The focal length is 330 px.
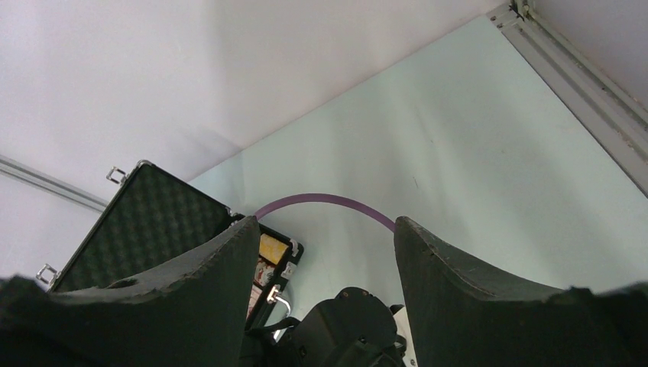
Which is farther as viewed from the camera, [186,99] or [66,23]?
[186,99]

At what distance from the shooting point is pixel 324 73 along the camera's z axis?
73.6cm

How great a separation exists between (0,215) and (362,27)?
943 mm

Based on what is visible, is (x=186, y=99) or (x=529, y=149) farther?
(x=186, y=99)

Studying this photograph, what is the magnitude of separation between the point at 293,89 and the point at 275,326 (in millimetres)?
592

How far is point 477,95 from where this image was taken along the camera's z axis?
574mm

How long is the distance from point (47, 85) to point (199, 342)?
84.6 cm

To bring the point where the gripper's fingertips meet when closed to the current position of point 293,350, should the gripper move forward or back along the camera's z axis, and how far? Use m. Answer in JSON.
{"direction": "forward", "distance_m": 0.106}

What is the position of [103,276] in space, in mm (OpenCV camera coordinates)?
(-405, 168, 590)

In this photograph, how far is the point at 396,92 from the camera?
0.681 m

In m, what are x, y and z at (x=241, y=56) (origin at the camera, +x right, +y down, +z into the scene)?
(-0.177, -0.264, 0.682)

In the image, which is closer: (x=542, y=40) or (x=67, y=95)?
(x=542, y=40)

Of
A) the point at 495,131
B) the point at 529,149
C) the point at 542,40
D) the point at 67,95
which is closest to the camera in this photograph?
the point at 529,149

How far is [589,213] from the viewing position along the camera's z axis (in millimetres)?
403

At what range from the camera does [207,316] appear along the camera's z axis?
0.288 ft

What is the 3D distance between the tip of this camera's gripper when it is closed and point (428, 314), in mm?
63

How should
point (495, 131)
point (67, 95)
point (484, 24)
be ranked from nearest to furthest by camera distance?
point (495, 131), point (484, 24), point (67, 95)

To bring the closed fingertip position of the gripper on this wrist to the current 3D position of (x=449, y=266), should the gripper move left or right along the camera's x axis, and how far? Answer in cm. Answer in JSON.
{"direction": "right", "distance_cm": 3.3}

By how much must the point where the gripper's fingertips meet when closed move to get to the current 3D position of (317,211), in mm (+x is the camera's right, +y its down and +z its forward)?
(-17, 35, 485)

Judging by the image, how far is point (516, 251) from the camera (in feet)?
1.397

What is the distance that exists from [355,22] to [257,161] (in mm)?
390

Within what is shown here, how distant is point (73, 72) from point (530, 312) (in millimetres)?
859

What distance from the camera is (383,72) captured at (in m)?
0.735

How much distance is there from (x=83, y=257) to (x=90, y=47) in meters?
0.397

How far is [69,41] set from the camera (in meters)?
0.613

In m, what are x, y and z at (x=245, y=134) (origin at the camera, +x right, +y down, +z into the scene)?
(-0.211, -0.129, 0.854)

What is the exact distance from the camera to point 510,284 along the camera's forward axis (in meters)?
0.073
